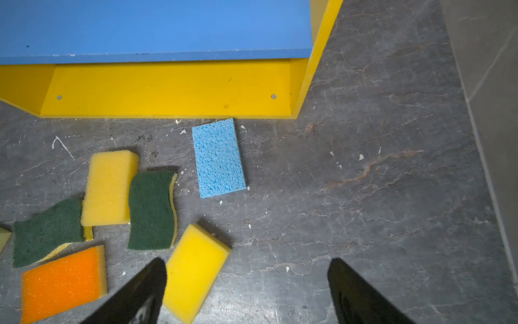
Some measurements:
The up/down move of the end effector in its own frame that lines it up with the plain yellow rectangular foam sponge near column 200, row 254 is 0.14m down.
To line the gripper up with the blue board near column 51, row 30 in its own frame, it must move 0.12m up.
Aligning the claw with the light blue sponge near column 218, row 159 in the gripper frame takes 0.05m to the left and 0.05m down.
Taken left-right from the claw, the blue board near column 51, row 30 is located 0.24m to the left.
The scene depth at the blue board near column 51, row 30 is 0.23m.
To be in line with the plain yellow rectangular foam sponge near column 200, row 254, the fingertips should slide 0.06m to the left.
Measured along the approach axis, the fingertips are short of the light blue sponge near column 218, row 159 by 0.21m.
